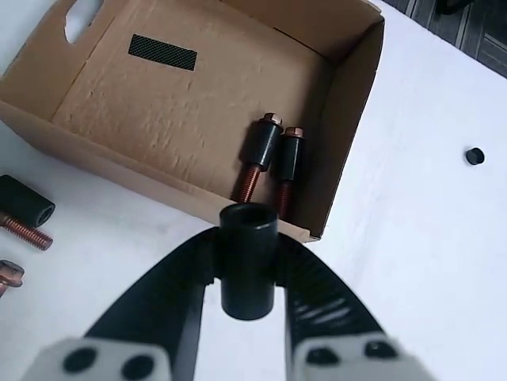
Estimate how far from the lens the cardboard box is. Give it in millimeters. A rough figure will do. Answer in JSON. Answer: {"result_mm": 253}
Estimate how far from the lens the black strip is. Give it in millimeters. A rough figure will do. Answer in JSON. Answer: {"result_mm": 278}
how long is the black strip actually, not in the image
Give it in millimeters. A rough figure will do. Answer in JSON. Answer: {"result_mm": 50}
